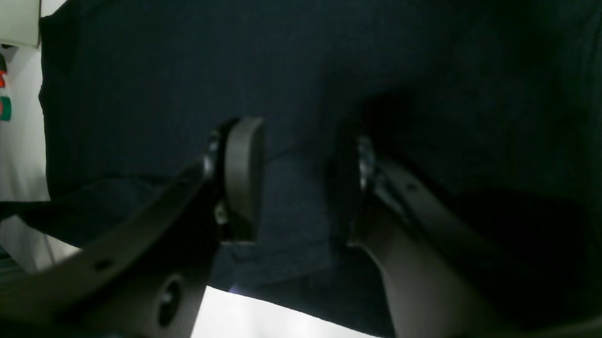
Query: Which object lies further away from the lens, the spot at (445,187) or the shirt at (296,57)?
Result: The shirt at (296,57) is further away.
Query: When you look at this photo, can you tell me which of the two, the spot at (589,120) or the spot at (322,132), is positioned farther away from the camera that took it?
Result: The spot at (322,132) sits farther back.
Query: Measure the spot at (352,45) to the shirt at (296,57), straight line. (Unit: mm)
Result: Just about 39 mm.
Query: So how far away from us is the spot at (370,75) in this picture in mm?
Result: 158 mm.
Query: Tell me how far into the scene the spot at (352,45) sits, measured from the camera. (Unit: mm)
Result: Depth: 162 mm.
